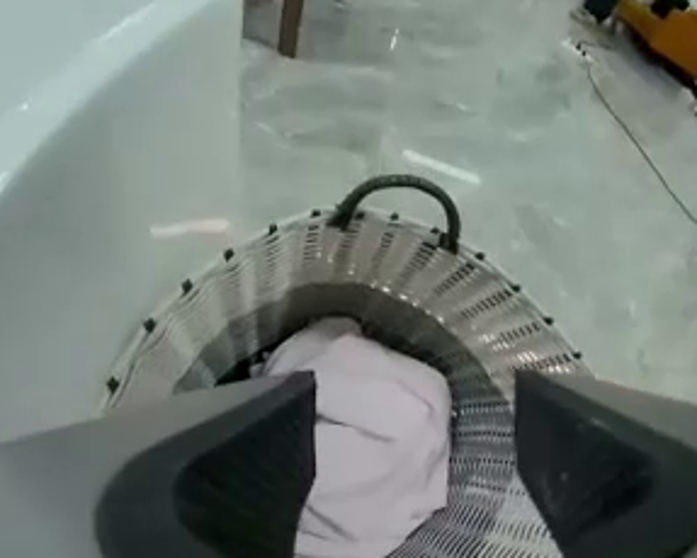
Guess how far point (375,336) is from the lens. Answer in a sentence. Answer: Seen from the camera, point (375,336) lies at a depth of 51.8 centimeters.
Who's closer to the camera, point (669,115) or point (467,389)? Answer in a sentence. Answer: Checking point (669,115) against point (467,389), the one with less depth is point (467,389).
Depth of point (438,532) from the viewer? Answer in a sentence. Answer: The distance between the lens and point (438,532) is 41.4 centimeters.
